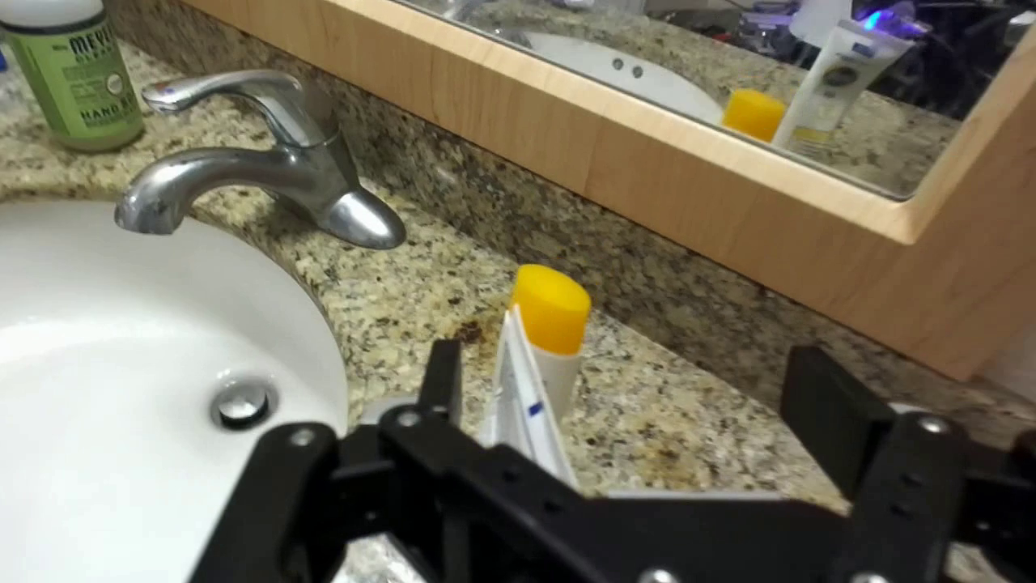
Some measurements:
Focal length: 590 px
the yellow lid at pixel 552,298 width - 3.5cm.
true distance the yellow lid at pixel 552,298 to the faucet at pixel 303,171 - 25.0cm.
distance camera to the yellow lid at pixel 552,298 - 25.2cm.
